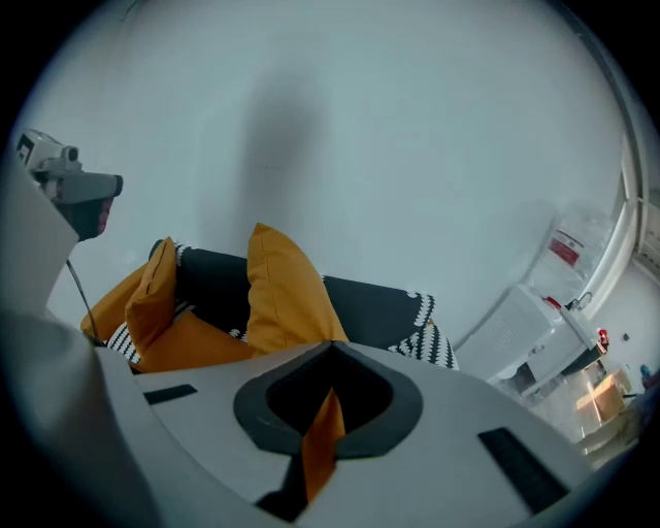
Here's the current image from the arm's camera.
Q1. How far off is the surface at <242, 130> from whoever took this picture? A rough figure will do.
A1. 15in

Q2. How far off is the surface at <264, 220> from whoever took this picture? A rough figure will do.
A2. 21in

Q3. How far off is the surface at <436, 153> from whoever took this picture? A rough figure will do.
A3. 14in

Q4. How far off is the surface at <441, 304> from whoever took this picture? A rough figure will do.
A4. 25in

Q5. How far off is the surface at <270, 213> from whoever took this picture? A rough figure will do.
A5. 21in

Q6. How far off is the surface at <228, 174> from whoever took this picture? A rough figure will do.
A6. 18in

Q7. what depth is the surface at <407, 147> at
A rough figure will do.
A7. 14in

